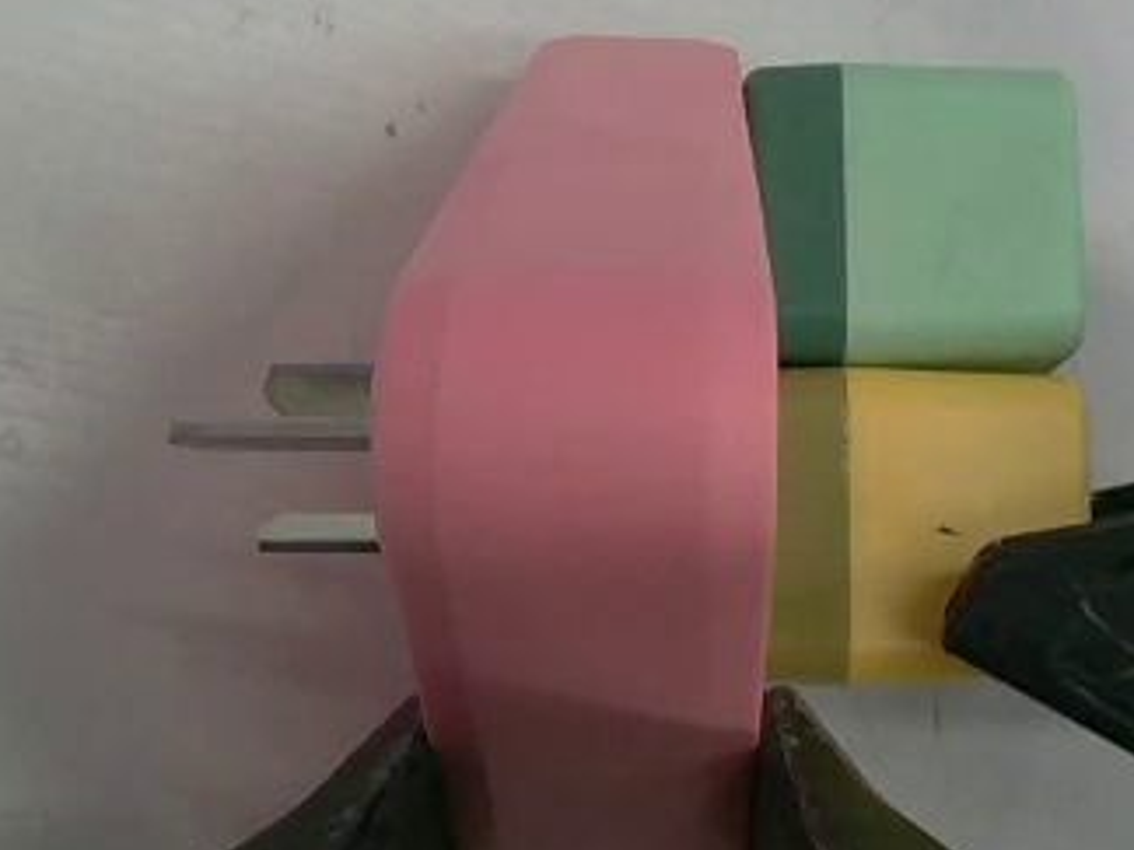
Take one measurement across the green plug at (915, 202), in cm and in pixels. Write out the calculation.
Actual span ≈ 4.0 cm
Endpoints: (915, 68), (915, 369)
Span in pixels = 369 - 68 = 301 px
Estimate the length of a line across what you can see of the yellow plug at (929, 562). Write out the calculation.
Actual span ≈ 3.9 cm
Endpoints: (923, 683), (939, 372)
Span in pixels = √((939 - 923)² + (683 - 372)²) = 311 px
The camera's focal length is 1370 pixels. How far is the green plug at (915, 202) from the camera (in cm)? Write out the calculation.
Distance from the camera = focal length · actual span / span in pixels = 1370 · 4.0 / 301 = 18.2 cm
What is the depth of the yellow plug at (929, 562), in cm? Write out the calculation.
Distance from the camera = focal length · actual span / span in pixels = 1370 · 3.9 / 311 = 17.2 cm
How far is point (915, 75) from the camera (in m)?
0.178
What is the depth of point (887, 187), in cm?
17.5
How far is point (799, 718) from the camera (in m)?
0.130
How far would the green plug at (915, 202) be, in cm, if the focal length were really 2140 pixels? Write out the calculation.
Distance from the camera = focal length · actual span / span in pixels = 2140 · 4.0 / 301 = 28.4 cm
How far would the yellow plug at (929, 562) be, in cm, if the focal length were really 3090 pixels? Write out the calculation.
Distance from the camera = focal length · actual span / span in pixels = 3090 · 3.9 / 311 = 38.7 cm
